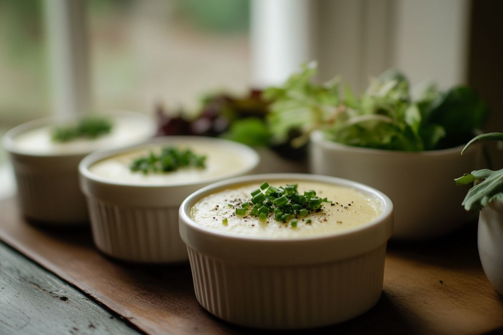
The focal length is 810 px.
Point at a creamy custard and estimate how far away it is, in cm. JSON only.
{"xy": [320, 223], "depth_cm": 35.5}
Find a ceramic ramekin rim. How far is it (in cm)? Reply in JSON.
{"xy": [283, 176], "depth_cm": 41.7}
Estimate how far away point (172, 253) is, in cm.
41.5
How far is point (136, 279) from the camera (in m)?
0.40
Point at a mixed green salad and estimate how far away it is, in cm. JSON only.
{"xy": [337, 115], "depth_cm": 43.6}
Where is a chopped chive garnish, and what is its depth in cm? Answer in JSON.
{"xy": [282, 203], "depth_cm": 36.5}
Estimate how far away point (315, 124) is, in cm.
45.8
